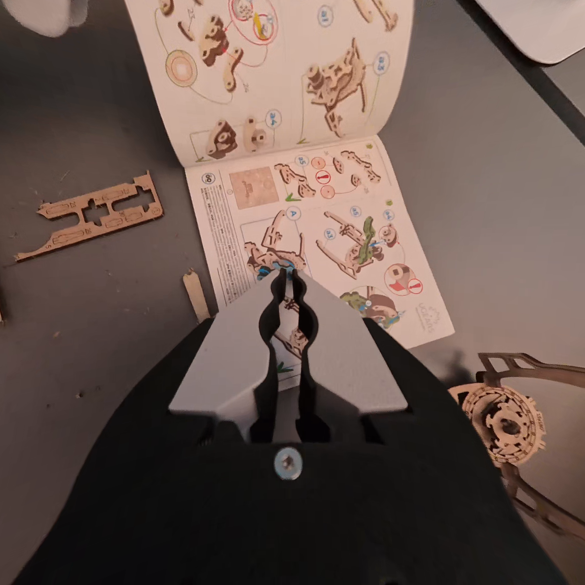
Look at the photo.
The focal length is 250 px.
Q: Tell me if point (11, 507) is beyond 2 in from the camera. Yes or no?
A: Yes
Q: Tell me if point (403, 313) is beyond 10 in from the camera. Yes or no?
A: No
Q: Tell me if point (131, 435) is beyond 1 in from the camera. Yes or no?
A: Yes
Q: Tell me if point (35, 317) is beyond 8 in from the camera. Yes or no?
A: No
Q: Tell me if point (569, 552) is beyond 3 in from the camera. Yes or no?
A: Yes
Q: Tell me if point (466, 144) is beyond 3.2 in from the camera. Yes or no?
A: Yes
